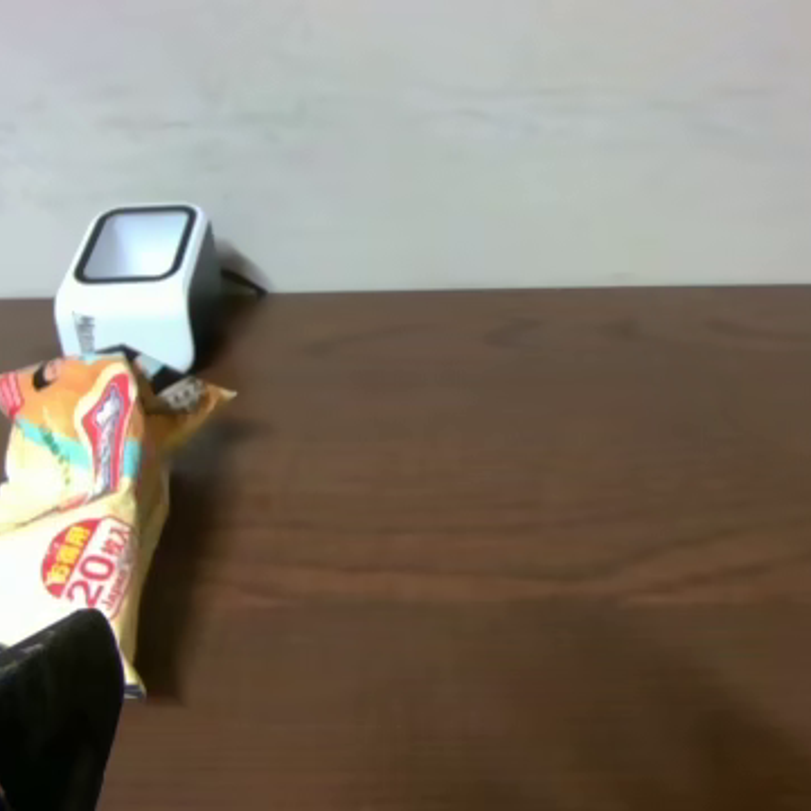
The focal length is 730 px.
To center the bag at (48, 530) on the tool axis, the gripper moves 16.6 cm to the left and 8.9 cm down.
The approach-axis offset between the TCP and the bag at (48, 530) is 16.0 cm.
